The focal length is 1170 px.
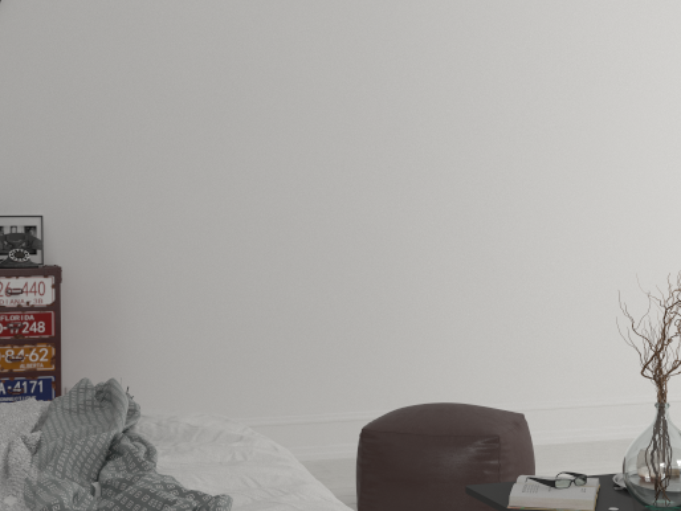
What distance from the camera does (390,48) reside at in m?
5.61

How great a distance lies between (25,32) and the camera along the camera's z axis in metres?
5.13

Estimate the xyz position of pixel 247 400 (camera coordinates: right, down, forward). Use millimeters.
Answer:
(-431, 669, 5442)

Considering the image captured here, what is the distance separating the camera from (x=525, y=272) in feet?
19.1

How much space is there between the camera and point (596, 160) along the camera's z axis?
5939 mm

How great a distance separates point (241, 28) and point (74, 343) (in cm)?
162

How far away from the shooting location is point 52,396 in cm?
492

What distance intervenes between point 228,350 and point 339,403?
1.95ft

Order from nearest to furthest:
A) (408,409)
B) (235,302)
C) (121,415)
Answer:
(121,415)
(408,409)
(235,302)

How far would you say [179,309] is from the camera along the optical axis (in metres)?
5.35

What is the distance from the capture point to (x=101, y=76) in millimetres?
5231

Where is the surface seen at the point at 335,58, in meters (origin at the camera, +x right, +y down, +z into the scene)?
(-0.02, -0.93, 5.54)

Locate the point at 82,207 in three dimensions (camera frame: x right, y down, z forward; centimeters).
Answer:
(-114, -22, 522)

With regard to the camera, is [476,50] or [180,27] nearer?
[180,27]

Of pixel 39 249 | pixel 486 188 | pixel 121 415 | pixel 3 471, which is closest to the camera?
pixel 3 471

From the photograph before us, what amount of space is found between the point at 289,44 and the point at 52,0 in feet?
3.56

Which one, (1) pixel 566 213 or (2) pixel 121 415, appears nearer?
(2) pixel 121 415

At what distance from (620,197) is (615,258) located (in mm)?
312

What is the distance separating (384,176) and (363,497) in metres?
1.88

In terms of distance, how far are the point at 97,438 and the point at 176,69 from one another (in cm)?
297

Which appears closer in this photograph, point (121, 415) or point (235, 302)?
point (121, 415)

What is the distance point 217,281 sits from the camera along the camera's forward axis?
5.40m

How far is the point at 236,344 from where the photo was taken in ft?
17.8
